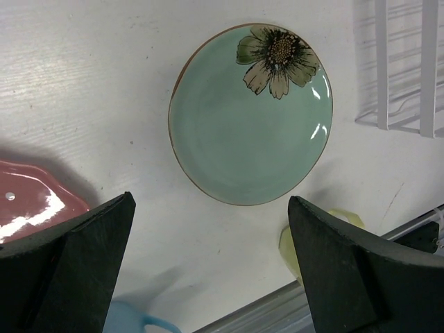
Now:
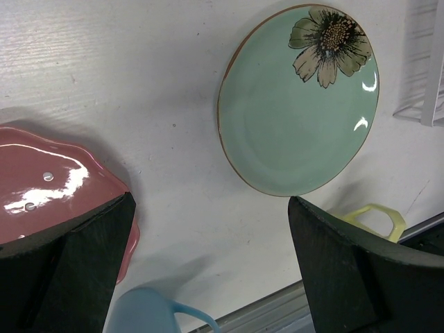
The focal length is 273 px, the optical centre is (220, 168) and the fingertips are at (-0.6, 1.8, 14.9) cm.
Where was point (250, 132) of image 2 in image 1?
[206, 145]
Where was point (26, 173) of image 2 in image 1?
out of view
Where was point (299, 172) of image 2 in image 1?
[261, 181]
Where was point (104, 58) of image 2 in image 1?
[58, 85]
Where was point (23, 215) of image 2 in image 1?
out of view
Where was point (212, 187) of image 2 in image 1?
[174, 199]
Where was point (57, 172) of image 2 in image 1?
[20, 192]
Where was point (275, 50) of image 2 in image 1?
[222, 67]
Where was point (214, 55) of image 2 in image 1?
[164, 76]
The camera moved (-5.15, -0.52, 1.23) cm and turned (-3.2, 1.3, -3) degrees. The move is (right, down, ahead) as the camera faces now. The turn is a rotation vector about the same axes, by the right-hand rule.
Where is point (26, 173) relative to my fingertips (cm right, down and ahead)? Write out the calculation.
Match in image 1: out of view, so can't triangulate
Depth: about 22.3 cm
Right of the camera: about -16.2 cm
Down from the camera: about 0.4 cm
Offset = (right, down, depth) - fingertips = (-16.2, 0.4, 22.3) - (-0.6, 1.8, 14.9) = (-15.6, -1.4, 7.4) cm
Between the fingers? no
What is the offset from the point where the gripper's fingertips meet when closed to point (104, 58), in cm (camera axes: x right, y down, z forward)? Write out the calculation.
Match in image 1: (58, 85)
Lens distortion: small
Without the rotation = (58, 85) rotated by (3.2, -1.3, 3) degrees = (51, 58)
Parallax in x = 51 - 104 = -53 px
Pixels from centre = 51 - 220 = -169 px
Depth = (focal length * move right - pixels from centre * move ahead) / parallax = (273 * (-5.15) - (-169) * 1.23) / (-53) = (-1405.95 - (-207.87)) / (-53) = -1198.08 / (-53) = 22.6 cm
Right of the camera: about -9.8 cm
Down from the camera: about -9.2 cm
Offset = (right, down, depth) - fingertips = (-9.8, -9.2, 22.6) - (-0.6, 1.8, 14.9) = (-9.2, -11.0, 7.7) cm
Between the fingers? no
